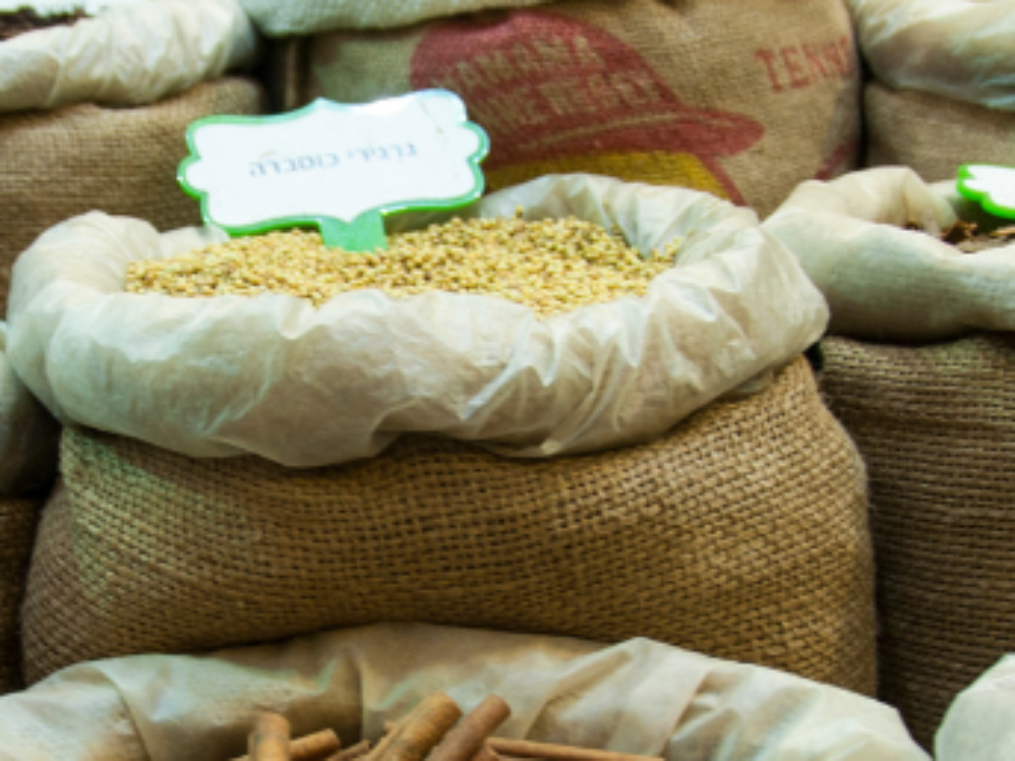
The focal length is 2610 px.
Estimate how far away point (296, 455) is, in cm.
100.6
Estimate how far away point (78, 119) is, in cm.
127.3
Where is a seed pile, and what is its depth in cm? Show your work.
Position in the image: (420, 263)
Edge pixels: (131, 269), (668, 258)
Size in pixels = sqrt((668 - 131)**2 + (269 - 258)**2) = 537 px
Real size ~ 23.2 cm
Distance = focal length * real size / size in pixels = 2610 * 23.2 / 537 = 112.8 cm
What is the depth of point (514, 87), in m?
1.242
